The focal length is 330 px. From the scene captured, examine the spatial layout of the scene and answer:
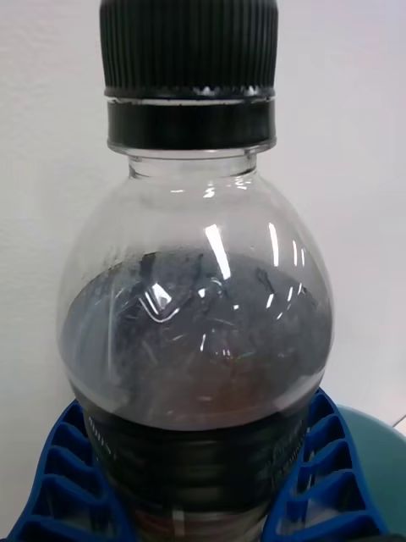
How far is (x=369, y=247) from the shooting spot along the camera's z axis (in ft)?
1.027

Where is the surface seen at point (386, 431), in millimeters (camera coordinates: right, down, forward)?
(178, 152, 316)

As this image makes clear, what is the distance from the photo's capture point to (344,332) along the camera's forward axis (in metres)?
0.343

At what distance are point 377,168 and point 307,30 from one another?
0.129 m

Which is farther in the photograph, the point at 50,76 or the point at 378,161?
the point at 378,161

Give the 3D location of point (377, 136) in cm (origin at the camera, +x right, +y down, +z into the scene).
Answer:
(14.2, -11.0, 26.6)

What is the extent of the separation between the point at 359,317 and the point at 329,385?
83 mm

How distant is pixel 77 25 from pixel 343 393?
1.356ft

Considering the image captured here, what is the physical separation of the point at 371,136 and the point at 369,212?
0.213ft

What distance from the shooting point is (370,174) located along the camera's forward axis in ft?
0.908

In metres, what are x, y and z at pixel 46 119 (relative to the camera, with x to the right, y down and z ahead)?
(-0.071, -0.069, 0.149)

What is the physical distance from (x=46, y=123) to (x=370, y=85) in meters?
0.228

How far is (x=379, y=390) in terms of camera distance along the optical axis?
42.9cm

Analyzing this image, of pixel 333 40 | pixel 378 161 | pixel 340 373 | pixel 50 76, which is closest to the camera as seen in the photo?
pixel 50 76

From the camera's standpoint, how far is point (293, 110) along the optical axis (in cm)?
22.0

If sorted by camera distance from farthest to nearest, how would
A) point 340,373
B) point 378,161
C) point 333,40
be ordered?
point 340,373 → point 378,161 → point 333,40

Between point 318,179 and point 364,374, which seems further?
point 364,374

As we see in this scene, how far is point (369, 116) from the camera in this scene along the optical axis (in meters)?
0.254

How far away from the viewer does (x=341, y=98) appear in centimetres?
23.3

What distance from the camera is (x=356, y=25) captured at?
0.722ft

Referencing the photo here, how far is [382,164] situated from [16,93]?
27.3cm

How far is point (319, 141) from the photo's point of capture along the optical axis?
23.7cm

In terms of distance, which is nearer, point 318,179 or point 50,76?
point 50,76
